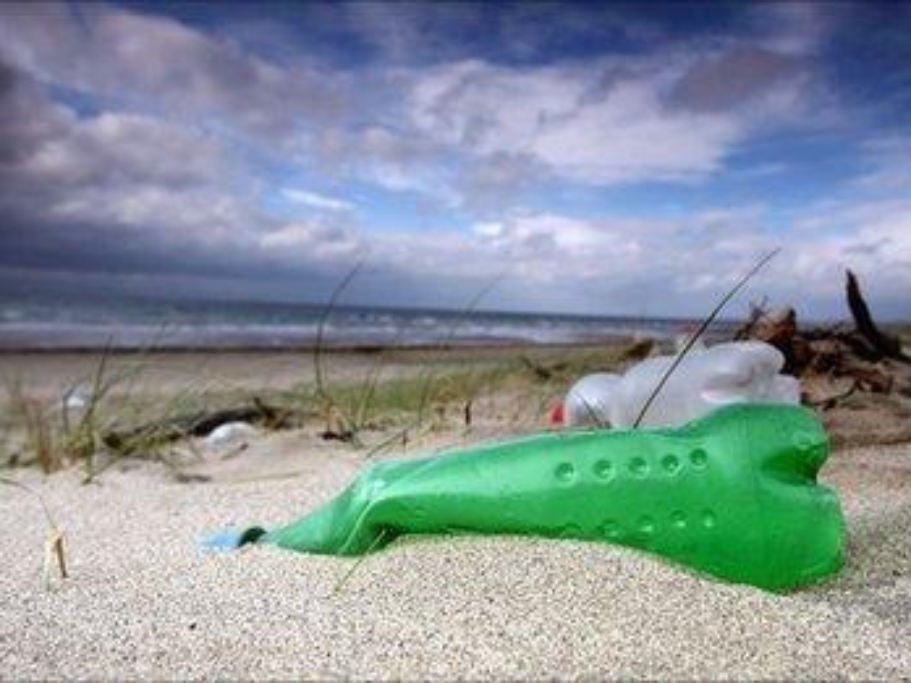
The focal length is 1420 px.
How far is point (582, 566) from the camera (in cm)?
77.5
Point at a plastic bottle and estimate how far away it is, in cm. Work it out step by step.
Pixel: (613, 498)
Opposite edges: (236, 535), (833, 493)
Apparent size = sqrt((833 - 236)^2 + (535 - 493)^2) = 598 px
Physical size ≈ 33.4 cm
Depth = focal length * physical size / apparent size = 1420 * 33.4 / 598 = 79.3 cm
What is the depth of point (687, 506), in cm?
78.1
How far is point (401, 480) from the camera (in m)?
0.826
